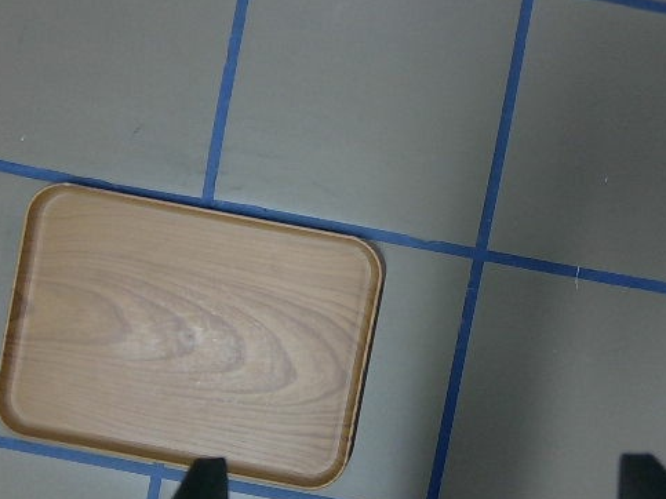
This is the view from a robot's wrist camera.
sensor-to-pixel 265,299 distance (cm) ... 56.2
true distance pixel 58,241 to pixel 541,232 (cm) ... 42.1
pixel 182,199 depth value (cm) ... 56.5
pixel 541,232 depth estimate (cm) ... 54.9
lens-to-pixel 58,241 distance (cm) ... 57.0
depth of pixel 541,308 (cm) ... 55.1
